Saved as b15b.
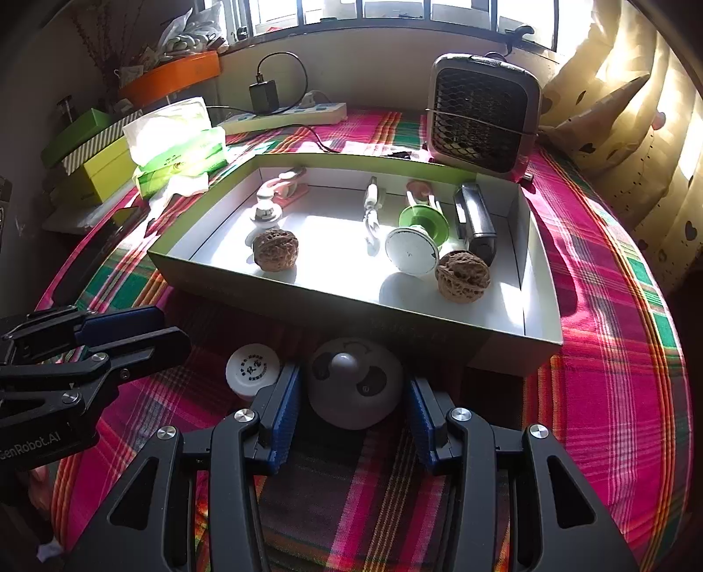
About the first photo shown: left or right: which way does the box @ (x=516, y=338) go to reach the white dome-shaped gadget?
Left

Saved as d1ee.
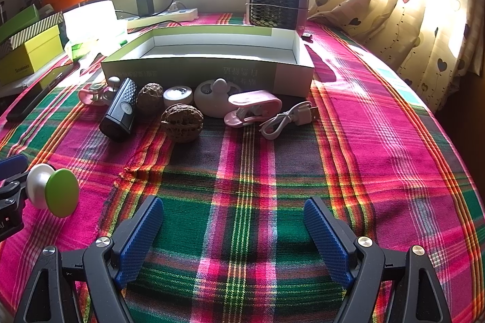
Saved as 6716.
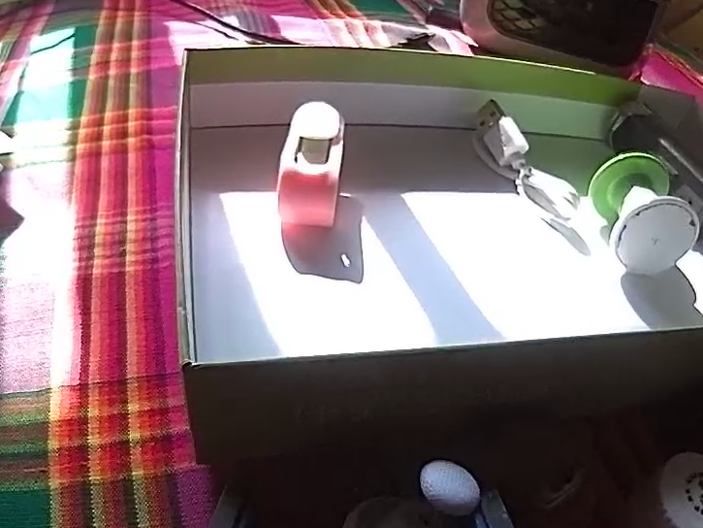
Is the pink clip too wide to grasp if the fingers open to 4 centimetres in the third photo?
Nope

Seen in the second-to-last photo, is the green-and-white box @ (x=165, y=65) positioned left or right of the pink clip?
Left

